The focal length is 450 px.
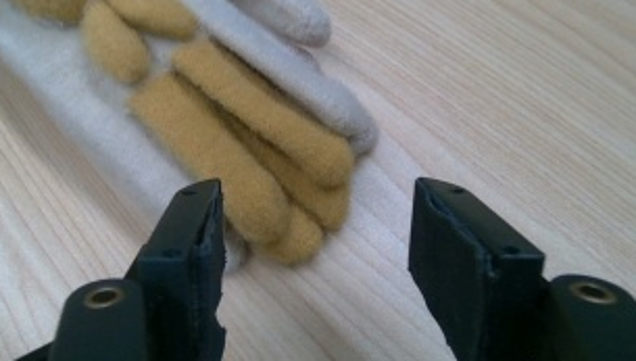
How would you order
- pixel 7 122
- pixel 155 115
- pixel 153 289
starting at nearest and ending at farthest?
pixel 153 289 → pixel 155 115 → pixel 7 122

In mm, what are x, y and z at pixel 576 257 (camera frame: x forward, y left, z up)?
(161, -87, -26)

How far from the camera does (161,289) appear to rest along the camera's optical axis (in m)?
0.066

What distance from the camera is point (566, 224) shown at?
0.166 metres

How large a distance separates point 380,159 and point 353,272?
4.4 cm

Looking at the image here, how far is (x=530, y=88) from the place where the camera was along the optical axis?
0.626 ft

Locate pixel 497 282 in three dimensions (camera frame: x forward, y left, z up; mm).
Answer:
(71, -27, -16)

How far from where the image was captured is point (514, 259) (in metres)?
0.071

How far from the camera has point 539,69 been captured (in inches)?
7.69

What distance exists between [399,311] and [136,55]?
11.8cm

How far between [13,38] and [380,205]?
138mm

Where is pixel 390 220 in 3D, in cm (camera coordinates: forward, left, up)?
(16.2, -2.5, -1.4)

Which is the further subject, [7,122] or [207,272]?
[7,122]

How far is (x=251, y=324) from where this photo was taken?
0.467 feet

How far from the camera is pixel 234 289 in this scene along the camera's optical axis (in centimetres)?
14.7

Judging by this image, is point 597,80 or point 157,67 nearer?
point 157,67

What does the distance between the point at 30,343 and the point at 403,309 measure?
11.9 cm

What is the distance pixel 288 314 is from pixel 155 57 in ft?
0.313

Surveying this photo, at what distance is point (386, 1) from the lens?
20.7cm

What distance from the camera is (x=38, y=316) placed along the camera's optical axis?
13.8cm

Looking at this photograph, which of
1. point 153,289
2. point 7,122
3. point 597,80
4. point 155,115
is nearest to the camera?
point 153,289

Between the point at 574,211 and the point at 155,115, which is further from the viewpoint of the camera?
the point at 574,211

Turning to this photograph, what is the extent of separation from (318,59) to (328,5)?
32 mm
